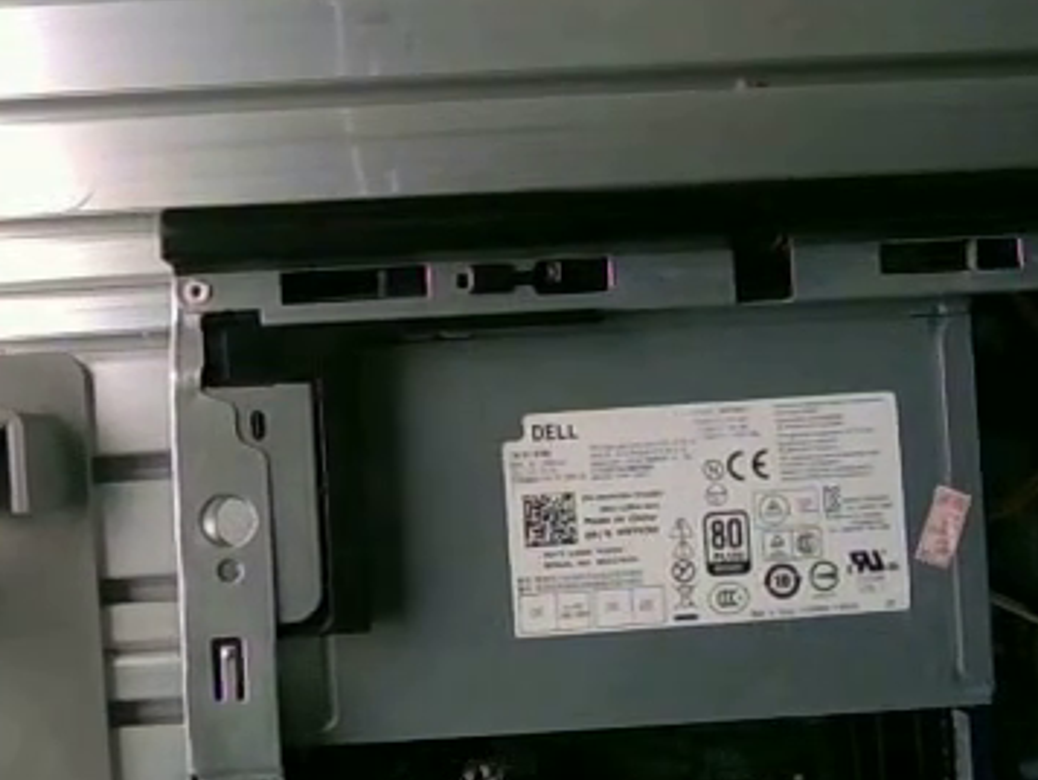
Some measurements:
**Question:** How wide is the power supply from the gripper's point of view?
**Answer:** 81 mm

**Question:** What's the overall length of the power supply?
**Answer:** 136 mm

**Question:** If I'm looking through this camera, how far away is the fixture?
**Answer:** 368 mm

